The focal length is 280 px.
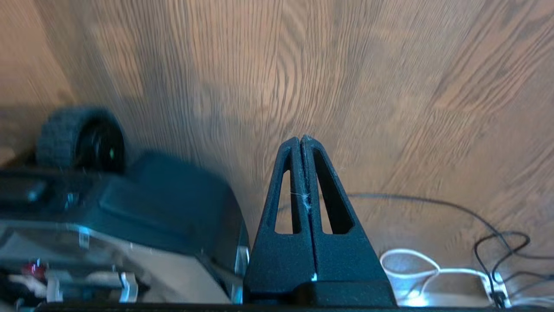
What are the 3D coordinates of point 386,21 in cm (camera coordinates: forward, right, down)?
(36.1, 14.1, -17.9)

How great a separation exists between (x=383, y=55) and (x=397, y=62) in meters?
0.024

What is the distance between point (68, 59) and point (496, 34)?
61.4cm

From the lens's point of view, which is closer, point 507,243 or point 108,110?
point 108,110

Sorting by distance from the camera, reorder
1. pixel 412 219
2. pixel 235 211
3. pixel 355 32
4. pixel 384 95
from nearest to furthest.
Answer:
pixel 355 32 → pixel 384 95 → pixel 235 211 → pixel 412 219

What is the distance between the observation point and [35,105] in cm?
48.8

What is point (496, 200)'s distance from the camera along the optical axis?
604mm

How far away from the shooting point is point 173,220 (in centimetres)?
36.4

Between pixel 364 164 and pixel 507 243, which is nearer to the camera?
pixel 364 164

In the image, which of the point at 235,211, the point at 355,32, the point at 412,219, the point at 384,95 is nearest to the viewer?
the point at 355,32

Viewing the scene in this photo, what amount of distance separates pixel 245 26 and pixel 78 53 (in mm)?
260

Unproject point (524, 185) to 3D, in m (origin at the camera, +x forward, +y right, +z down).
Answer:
(0.569, 0.508, 0.055)

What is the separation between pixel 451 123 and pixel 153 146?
0.540 meters

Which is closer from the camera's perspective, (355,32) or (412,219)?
(355,32)

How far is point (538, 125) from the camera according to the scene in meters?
0.467

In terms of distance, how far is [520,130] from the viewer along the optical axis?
1.556 feet

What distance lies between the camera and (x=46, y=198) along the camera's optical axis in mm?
319

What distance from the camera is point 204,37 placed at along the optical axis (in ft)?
1.283

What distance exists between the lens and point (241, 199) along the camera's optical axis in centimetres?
63.9

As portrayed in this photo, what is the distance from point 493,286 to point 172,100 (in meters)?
1.020

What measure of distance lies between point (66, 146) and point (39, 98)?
0.533 ft

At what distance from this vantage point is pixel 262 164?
0.560 m

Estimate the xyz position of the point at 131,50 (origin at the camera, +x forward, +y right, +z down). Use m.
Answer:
(0.409, -0.216, -0.161)
